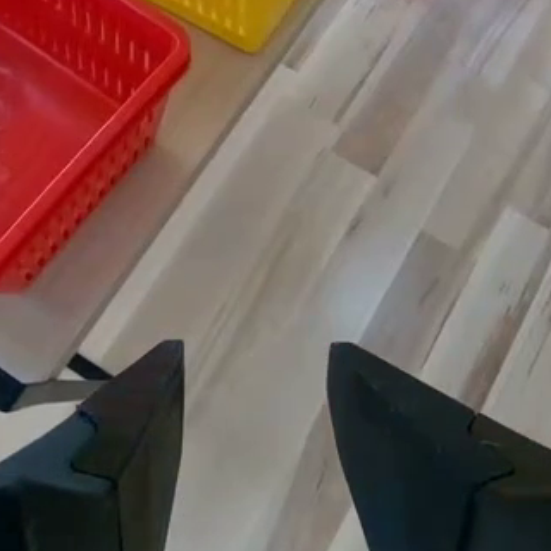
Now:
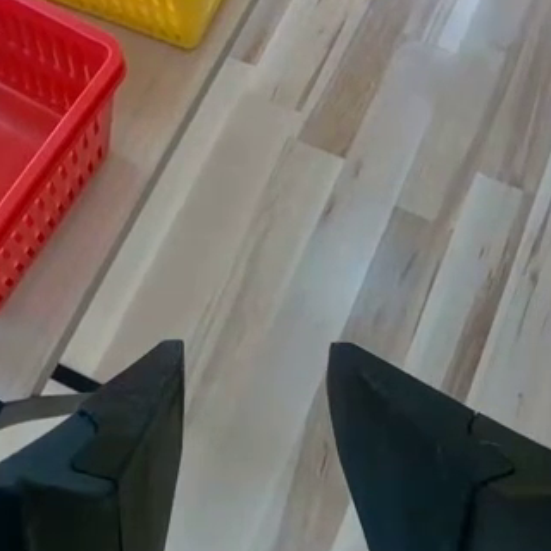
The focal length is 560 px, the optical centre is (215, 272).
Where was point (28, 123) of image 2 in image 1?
[77, 103]
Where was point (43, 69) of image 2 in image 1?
[101, 52]
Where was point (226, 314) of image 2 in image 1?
[240, 317]
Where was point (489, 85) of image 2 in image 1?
[529, 120]
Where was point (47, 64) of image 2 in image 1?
[106, 47]
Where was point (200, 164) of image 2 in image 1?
[231, 164]
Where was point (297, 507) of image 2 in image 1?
[289, 519]
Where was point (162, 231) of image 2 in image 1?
[186, 226]
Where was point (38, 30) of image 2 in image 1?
[104, 11]
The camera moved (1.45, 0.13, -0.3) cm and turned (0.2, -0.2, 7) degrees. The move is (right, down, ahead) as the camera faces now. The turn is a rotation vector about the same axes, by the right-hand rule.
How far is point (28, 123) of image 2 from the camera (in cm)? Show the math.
Same point in image 1: (77, 103)
Lens distortion: small
Without the rotation = (77, 103) rotated by (-0.2, 0.2, -7) degrees = (60, 123)
Parallax in x = 60 - 28 = 32 px
Pixels from centre = 60 - 215 = -155 px
Depth = (focal length · move right - pixels from centre · move ahead) / parallax = (560 · 1.45 - (-155) · (-0.3)) / 32 = (812 - 46.5) / 32 = 765.5 / 32 = 23.9 cm
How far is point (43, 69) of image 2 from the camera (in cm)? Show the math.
Same point in image 1: (101, 52)
Lens distortion: small
Without the rotation = (101, 52) rotated by (-0.2, 0.2, -7) degrees = (77, 70)
Parallax in x = 77 - 43 = 34 px
Pixels from centre = 77 - 215 = -138 px
Depth = (focal length · move right - pixels from centre · move ahead) / parallax = (560 · 1.45 - (-138) · (-0.3)) / 34 = (812 - 41.4) / 34 = 770.6 / 34 = 22.7 cm
